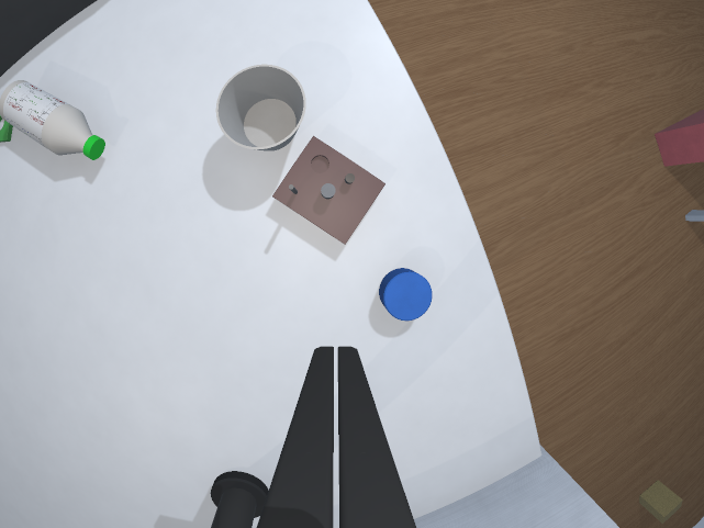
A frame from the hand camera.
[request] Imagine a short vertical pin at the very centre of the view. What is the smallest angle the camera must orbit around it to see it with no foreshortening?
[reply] 82°
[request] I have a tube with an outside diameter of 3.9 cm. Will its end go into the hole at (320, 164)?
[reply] No
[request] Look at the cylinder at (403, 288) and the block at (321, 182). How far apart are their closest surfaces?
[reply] 6.5 cm
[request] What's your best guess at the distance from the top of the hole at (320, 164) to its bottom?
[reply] 0.6 cm
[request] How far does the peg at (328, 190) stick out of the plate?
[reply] 2.4 cm
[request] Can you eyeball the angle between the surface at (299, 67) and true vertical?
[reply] 90°
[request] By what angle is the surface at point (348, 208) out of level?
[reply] 0°
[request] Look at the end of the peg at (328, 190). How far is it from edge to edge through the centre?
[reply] 1.5 cm
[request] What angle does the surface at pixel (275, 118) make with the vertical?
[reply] 90°
